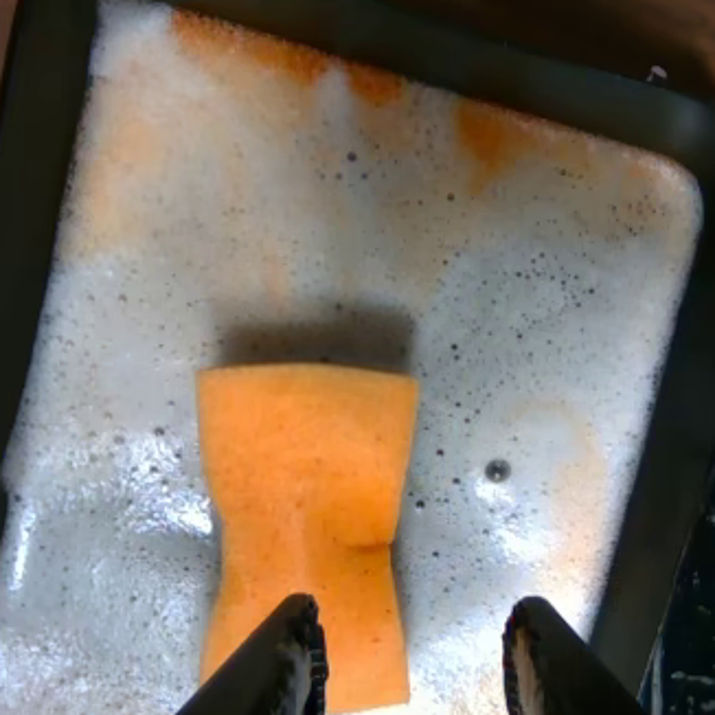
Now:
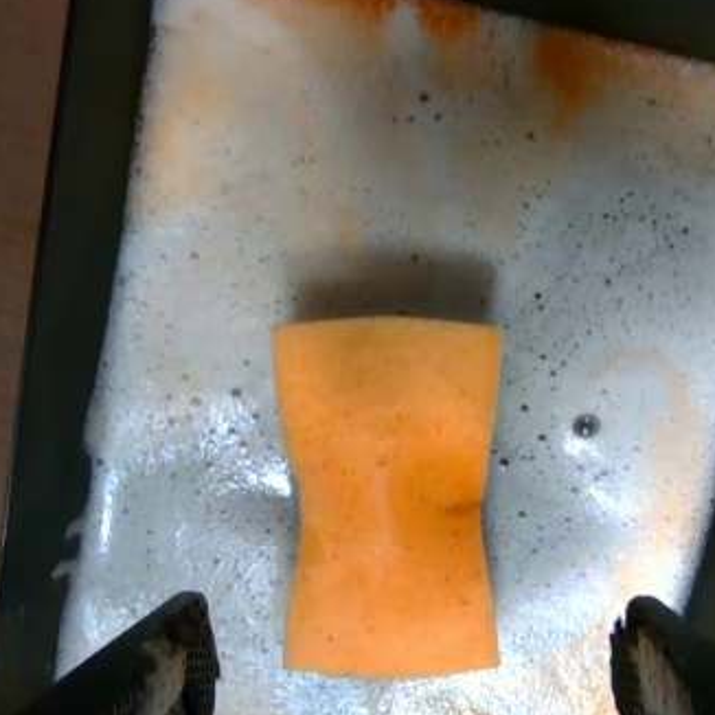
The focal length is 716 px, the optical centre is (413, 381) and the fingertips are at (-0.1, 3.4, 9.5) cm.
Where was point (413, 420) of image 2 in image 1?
[331, 463]
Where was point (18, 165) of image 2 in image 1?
out of view
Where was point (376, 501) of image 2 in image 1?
[293, 540]
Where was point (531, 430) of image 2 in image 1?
[446, 474]
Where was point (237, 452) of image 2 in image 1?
[158, 491]
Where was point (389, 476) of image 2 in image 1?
[306, 517]
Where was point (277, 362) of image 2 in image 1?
[201, 404]
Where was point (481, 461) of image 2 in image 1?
[393, 504]
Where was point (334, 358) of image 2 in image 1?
[257, 402]
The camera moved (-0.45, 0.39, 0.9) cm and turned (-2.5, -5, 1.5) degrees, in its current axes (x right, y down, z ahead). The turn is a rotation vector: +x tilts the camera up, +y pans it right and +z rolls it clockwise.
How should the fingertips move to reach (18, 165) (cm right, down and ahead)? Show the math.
Same point in image 1: out of view, so can't triangulate
Depth by eye ≈ 19.3 cm
Right of the camera ≈ -10.8 cm
Down from the camera ≈ -5.9 cm
Offset = (right, down, depth) − fingertips = (-10.8, -5.9, 19.3) − (-0.1, 3.4, 9.5) = (-10.7, -9.3, 9.8) cm
Would closing now pinch that exact spot? no
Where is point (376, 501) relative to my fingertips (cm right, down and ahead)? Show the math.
Same point in image 1: (293, 540)
Lens distortion: small
With the camera's turn undone = (293, 540) rotated by (2.5, 5, -1.5) degrees = (361, 508)
Shift in x = 361 − 376 = -15 px
Pixels from centre = 361 − 413 = -52 px
Depth = (focal length × move right − pixels from centre × move ahead) / shift = (716 × (-0.45) − (-52) × 0.9) / (-15) = (-322.2 − (-46.8)) / (-15) = -275.4 / (-15) = 18.4 cm
Right of the camera = (x − centre x) × depth / focal length = (376 − 413) × 18.4 / 716 = -1.0 cm
Down from the camera = (y − centre y) × depth / focal length = (501 − 381) × 18.4 / 716 = 3.1 cm
Offset = (right, down, depth) − fingertips = (-1.0, 3.1, 18.4) − (-0.1, 3.4, 9.5) = (-0.9, -0.3, 8.9) cm
Would closing now pinch that exact spot? no
